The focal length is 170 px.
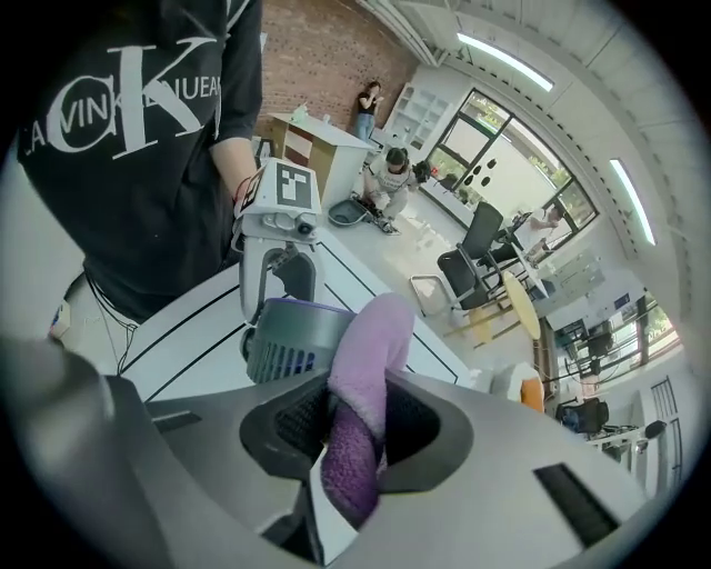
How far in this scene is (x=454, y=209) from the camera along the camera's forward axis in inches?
131.35

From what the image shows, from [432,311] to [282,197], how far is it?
1.717m

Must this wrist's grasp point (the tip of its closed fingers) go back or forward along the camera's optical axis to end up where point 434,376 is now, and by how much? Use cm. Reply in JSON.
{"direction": "forward", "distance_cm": 25.9}

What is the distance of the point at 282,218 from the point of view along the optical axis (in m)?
0.180

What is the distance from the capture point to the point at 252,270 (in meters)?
0.159

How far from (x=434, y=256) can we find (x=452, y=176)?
2478mm

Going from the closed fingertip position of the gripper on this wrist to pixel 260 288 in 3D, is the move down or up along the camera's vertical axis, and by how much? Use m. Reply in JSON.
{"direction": "up", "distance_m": 0.050}

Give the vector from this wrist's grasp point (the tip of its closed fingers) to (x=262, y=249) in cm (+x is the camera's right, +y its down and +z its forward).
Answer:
(-10.2, -9.3, 6.5)

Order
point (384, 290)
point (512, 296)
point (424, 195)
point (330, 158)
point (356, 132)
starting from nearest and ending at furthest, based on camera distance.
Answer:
point (384, 290) → point (512, 296) → point (330, 158) → point (356, 132) → point (424, 195)

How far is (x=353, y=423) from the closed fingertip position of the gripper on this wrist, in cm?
3.8

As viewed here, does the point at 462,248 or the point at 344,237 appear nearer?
the point at 462,248

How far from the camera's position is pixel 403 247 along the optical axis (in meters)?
2.045

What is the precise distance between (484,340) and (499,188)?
11.176 ft

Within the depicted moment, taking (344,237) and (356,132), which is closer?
(344,237)

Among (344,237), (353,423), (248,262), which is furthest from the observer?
(344,237)

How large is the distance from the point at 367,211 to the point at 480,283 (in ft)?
4.461

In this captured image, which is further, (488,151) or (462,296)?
(488,151)

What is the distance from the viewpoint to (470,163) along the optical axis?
275.5cm

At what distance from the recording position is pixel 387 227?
194.2 cm

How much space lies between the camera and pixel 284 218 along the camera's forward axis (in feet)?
0.598

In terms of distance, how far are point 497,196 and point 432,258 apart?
8.511 ft

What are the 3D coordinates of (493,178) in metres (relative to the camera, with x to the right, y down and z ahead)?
(2.855, -2.272, 2.617)

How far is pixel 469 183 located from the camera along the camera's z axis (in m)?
2.985

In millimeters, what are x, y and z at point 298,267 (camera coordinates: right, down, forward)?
(-88, -26, 233)

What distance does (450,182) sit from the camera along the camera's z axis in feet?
10.478

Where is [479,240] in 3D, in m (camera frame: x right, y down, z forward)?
(0.967, -0.360, 1.157)

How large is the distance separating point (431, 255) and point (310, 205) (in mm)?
2285
